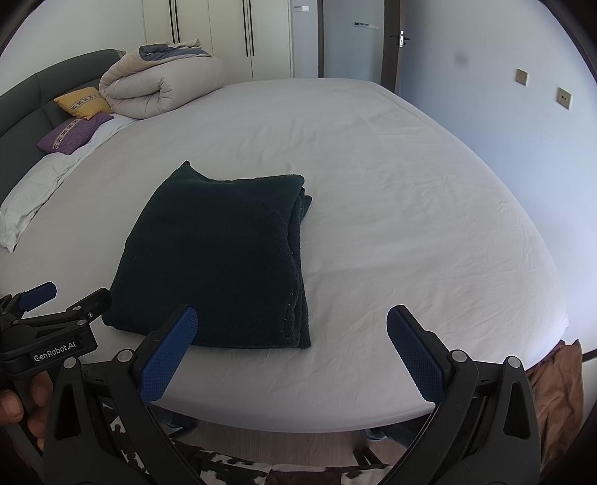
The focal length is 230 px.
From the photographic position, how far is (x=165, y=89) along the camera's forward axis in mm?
753

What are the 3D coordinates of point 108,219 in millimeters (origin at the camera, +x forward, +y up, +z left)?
(327, 45, 340)

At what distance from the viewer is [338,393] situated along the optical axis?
0.492 ft

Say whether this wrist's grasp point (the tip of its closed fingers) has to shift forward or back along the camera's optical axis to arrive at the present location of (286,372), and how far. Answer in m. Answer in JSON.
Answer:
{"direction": "forward", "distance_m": 0.035}

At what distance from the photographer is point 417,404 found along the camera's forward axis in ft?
0.43

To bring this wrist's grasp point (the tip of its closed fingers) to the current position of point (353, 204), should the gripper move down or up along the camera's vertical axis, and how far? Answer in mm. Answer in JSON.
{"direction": "up", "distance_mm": 89}

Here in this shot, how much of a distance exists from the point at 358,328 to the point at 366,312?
0.02m

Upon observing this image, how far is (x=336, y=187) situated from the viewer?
1.079 ft

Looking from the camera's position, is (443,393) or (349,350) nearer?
(443,393)

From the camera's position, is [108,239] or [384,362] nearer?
[384,362]

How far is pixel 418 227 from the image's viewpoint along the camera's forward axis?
265 mm

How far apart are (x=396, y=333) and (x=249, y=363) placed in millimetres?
125

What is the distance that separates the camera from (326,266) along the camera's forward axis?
233 mm

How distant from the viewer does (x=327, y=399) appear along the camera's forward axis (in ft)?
0.48

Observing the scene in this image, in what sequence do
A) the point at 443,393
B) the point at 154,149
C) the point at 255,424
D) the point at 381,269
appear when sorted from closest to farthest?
the point at 443,393 → the point at 255,424 → the point at 381,269 → the point at 154,149

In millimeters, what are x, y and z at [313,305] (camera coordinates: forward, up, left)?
(205, -56, -20)

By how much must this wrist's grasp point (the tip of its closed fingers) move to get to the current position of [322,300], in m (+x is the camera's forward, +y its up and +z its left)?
(0.078, -0.016, -0.029)

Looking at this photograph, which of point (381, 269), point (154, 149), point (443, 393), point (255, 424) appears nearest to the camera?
point (443, 393)

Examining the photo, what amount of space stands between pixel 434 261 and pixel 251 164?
33.9cm

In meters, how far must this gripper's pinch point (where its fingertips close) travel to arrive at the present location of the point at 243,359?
0.08

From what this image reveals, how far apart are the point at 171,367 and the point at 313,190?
0.948ft

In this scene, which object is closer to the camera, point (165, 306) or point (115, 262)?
point (165, 306)

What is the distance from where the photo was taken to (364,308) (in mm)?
200

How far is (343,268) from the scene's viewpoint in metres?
0.23

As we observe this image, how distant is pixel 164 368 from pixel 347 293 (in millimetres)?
175

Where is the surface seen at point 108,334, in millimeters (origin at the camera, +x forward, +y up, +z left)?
(185, -104, 206)

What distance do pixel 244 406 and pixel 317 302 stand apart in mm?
113
